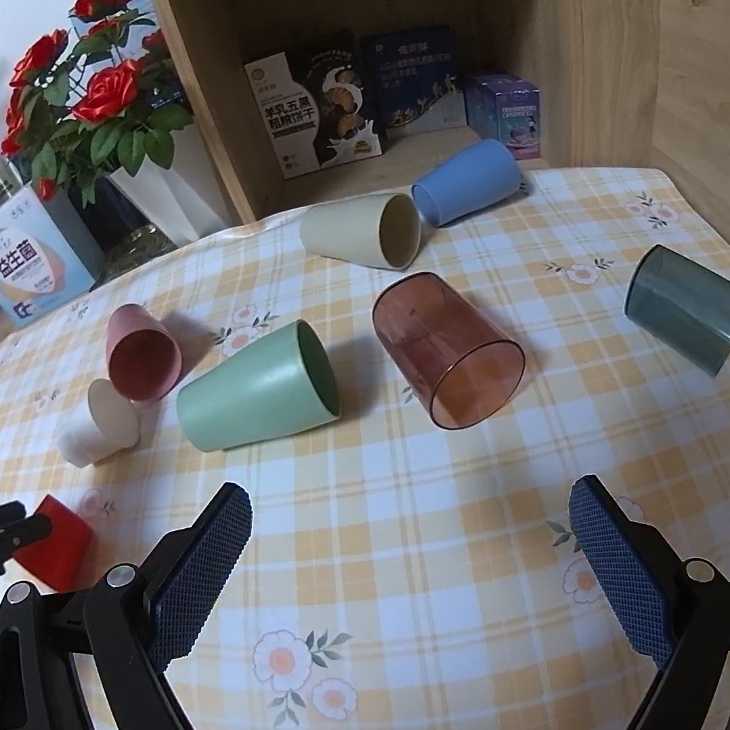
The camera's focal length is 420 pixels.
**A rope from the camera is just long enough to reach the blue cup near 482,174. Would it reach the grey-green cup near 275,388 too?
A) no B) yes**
B

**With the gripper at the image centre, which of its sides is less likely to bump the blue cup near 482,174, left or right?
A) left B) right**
A

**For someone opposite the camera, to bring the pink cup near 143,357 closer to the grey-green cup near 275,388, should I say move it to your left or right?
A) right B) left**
B

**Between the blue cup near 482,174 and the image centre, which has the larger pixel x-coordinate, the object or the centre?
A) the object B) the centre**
A

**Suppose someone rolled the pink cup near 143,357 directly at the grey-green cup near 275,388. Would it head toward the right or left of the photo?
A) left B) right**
B

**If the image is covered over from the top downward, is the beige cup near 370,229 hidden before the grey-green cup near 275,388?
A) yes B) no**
A

